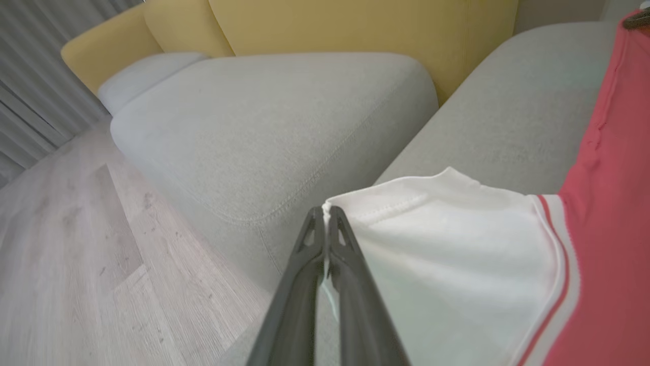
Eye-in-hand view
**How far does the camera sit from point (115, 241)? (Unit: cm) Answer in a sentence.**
Point (115, 241) appears at a camera distance of 99.8 cm.

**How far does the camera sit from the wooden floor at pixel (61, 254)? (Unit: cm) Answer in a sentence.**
The wooden floor at pixel (61, 254) appears at a camera distance of 105.5 cm.

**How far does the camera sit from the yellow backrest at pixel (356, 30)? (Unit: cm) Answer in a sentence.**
The yellow backrest at pixel (356, 30) appears at a camera distance of 65.7 cm.

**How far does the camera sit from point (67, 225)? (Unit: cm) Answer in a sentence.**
Point (67, 225) appears at a camera distance of 120.2 cm.

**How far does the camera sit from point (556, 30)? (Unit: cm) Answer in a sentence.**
Point (556, 30) appears at a camera distance of 42.5 cm.

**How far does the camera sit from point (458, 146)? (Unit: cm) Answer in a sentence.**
Point (458, 146) appears at a camera distance of 28.8 cm.

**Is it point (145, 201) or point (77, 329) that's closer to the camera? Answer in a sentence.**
Looking at point (145, 201) and point (77, 329), what sits nearer the lens is point (77, 329).

